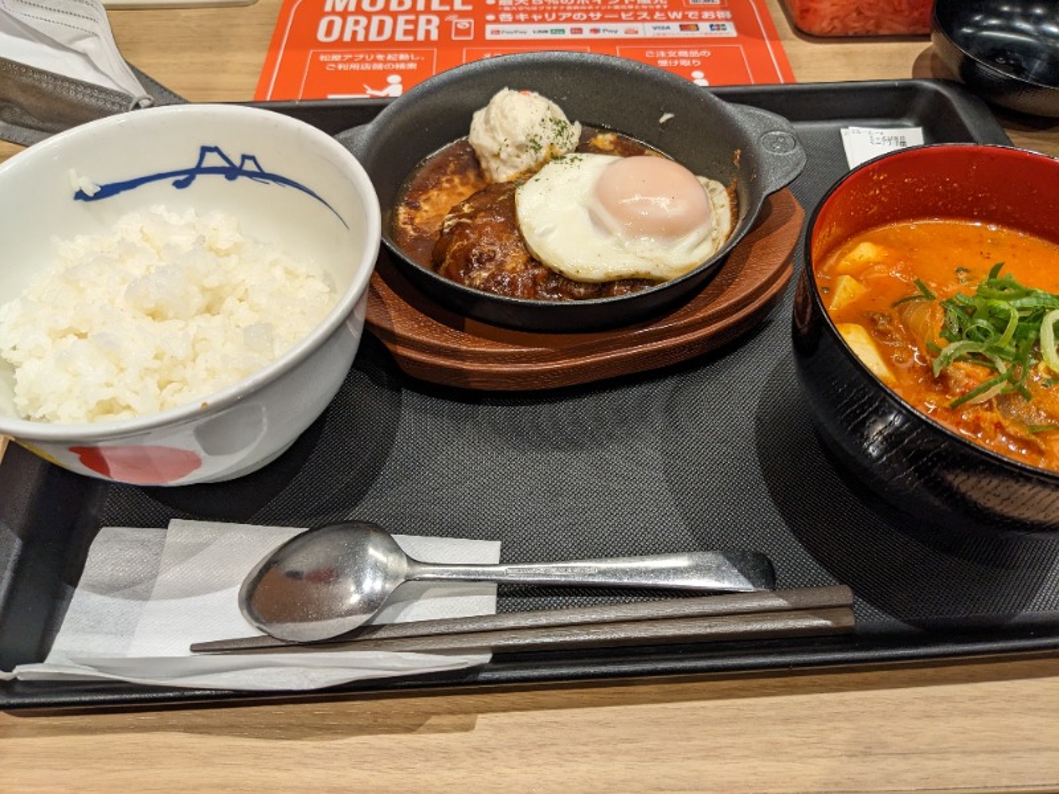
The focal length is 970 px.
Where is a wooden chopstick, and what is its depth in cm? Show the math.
Pixel: (593, 622)
Endpoints: (191, 649), (847, 606)
Size in pixels = √((847 − 191)² + (649 − 606)²) = 657 px
Actual size ≈ 21.5 cm
Distance from the camera = focal length × actual size ÷ size in pixels = 970 × 21.5 ÷ 657 = 31.7 cm
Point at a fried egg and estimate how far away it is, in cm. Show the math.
Pixel: (621, 217)
Endpoints: (515, 209), (732, 222)
Size in pixels = √((732 − 515)² + (222 − 209)²) = 217 px
Actual size ≈ 9.2 cm
Distance from the camera = focal length × actual size ÷ size in pixels = 970 × 9.2 ÷ 217 = 41.1 cm
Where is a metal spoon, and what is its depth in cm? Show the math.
Pixel: (379, 565)
Endpoints: (240, 589), (772, 569)
Size in pixels = √((772 − 240)² + (589 − 569)²) = 532 px
Actual size ≈ 17.9 cm
Distance from the camera = focal length × actual size ÷ size in pixels = 970 × 17.9 ÷ 532 = 32.6 cm
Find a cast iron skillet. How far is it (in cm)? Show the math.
Pixel: (588, 103)
Endpoints: (362, 163), (802, 155)
Size in pixels = √((802 − 362)² + (163 − 155)²) = 440 px
Actual size ≈ 20.2 cm
Distance from the camera = focal length × actual size ÷ size in pixels = 970 × 20.2 ÷ 440 = 44.5 cm
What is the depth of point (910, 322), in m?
0.35
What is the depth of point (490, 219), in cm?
42.0
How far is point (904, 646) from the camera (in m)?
0.32
